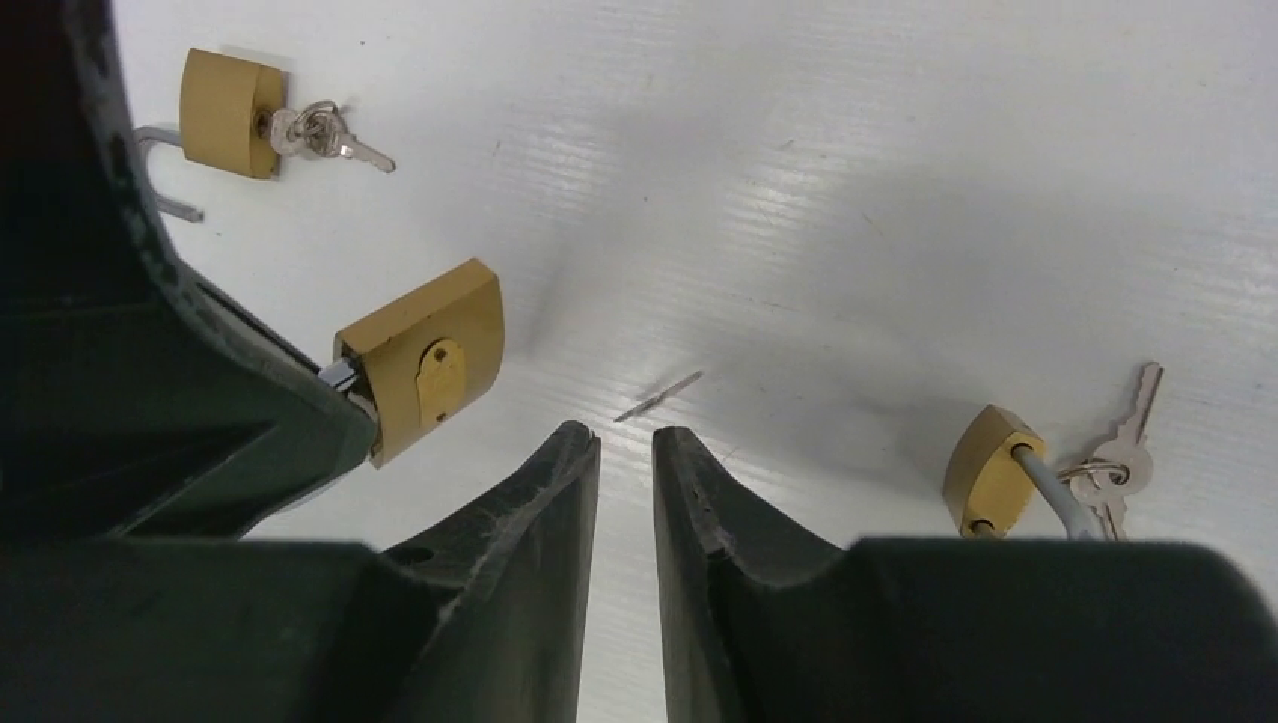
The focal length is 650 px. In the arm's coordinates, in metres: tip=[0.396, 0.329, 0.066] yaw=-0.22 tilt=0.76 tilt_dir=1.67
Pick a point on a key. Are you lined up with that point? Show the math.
Key: pixel (659, 395)
Where the gripper would land if it went straight down: (674, 392)
Gap right in the image ~ -0.004 m
Gap up in the image ~ -0.002 m
Image right, in the arm's axes = (cos(yaw), sin(yaw)) = (cos(-0.22), sin(-0.22)) = (0.976, -0.218)
Image up, in the arm's axes = (-sin(yaw), cos(yaw)) = (0.218, 0.976)
Move = gap right * image right + gap up * image up = -0.004 * (0.976, -0.218) + (-0.002) * (0.218, 0.976) = (-0.004, -0.001) m
Target = tip + move = (0.396, 0.329) + (-0.004, -0.001) = (0.392, 0.328) m
Distance to move = sqrt((-0.004)**2 + (-0.001)**2) = 0.004 m
Lined up (within 0.02 m)? 0.004 < 0.02, so yes
